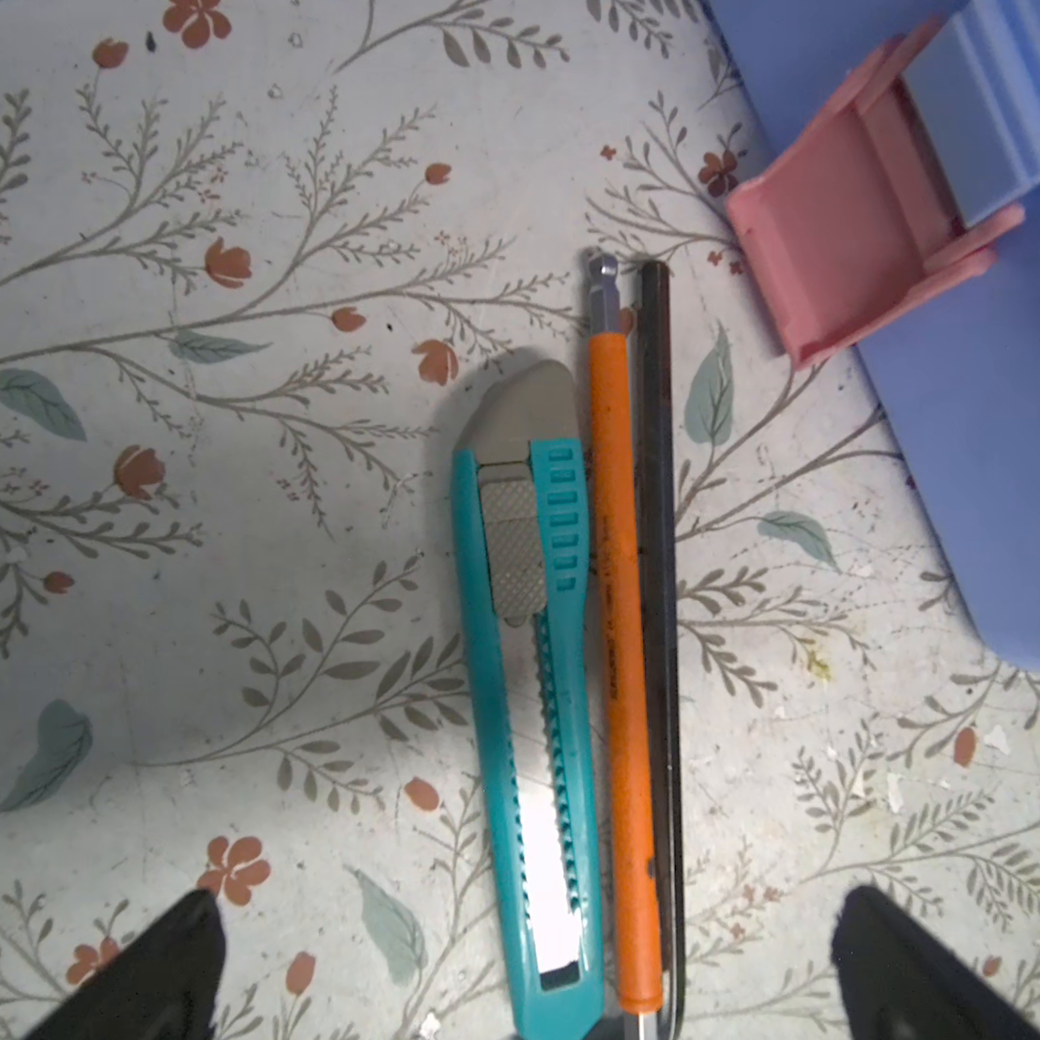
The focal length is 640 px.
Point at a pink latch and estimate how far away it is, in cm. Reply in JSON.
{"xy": [845, 255], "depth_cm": 15.8}
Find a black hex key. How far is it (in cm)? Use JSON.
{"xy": [657, 584], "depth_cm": 16.8}
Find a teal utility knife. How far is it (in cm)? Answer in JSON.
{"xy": [526, 682], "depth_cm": 16.9}
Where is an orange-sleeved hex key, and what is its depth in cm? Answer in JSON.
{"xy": [624, 635], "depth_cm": 16.1}
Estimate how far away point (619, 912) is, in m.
0.16
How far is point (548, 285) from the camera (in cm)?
17.3
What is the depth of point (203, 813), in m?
0.15
